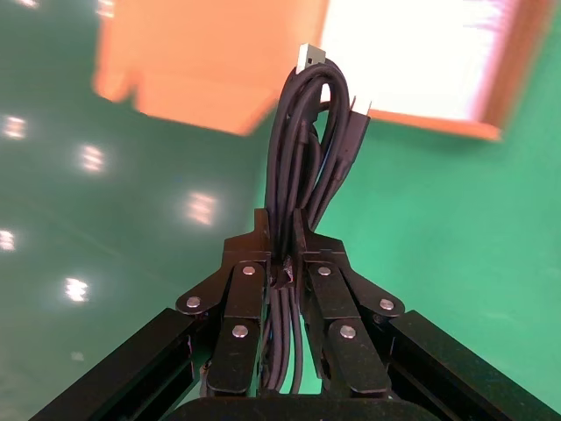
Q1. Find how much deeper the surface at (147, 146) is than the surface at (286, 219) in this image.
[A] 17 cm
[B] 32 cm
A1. [B] 32 cm

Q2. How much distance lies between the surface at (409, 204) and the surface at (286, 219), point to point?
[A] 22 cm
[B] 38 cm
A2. [A] 22 cm

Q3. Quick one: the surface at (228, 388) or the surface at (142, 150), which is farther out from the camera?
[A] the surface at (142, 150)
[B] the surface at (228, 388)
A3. [A] the surface at (142, 150)

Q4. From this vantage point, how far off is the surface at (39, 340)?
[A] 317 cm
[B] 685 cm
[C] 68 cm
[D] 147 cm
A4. [C] 68 cm

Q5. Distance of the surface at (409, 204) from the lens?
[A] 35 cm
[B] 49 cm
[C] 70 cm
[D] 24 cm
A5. [A] 35 cm

